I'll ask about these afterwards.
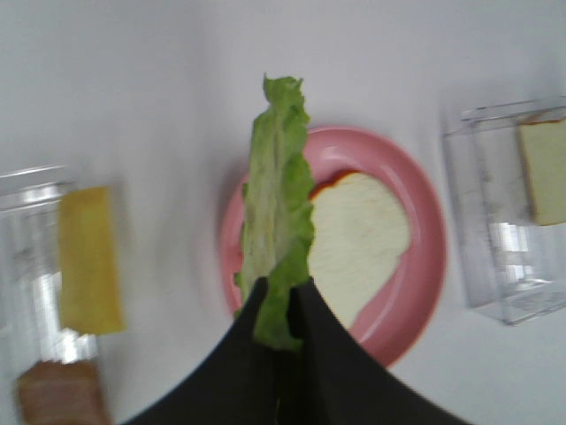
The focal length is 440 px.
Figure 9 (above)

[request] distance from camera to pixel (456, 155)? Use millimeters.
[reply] 439
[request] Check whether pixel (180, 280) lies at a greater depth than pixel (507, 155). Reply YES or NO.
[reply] NO
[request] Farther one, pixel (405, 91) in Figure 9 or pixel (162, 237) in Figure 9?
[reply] pixel (405, 91) in Figure 9
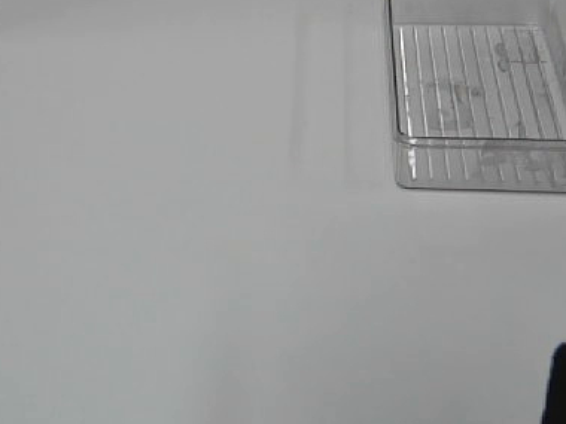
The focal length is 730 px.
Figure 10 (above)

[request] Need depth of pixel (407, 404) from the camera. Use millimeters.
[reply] 378
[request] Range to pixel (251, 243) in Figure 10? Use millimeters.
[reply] 444
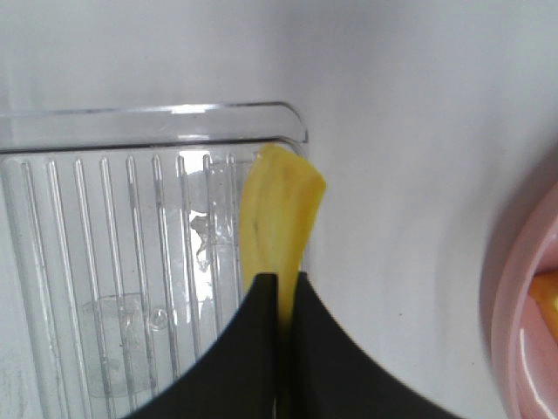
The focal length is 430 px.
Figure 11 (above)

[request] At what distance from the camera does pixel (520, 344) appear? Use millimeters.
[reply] 212
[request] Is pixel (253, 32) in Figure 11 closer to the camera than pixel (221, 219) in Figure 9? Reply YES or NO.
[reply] YES
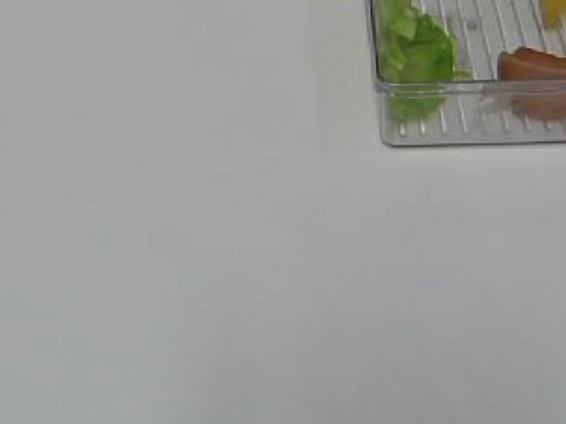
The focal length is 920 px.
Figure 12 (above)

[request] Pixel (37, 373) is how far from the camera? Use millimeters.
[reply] 396
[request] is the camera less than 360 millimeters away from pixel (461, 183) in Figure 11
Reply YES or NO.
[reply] YES
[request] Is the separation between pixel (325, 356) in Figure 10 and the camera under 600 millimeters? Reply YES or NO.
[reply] YES
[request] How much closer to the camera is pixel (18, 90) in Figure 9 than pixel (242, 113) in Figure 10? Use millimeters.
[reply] 204
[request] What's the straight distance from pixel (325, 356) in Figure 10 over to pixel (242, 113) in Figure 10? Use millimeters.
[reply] 199
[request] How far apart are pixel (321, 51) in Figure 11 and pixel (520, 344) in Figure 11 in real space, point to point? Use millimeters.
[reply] 170
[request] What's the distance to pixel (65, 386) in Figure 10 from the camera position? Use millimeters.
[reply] 382
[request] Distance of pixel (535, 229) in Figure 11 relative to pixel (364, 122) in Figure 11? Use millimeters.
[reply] 85
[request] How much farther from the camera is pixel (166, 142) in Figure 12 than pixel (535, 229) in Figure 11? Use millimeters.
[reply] 295
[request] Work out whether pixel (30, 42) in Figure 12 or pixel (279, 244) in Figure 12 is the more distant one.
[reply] pixel (30, 42) in Figure 12
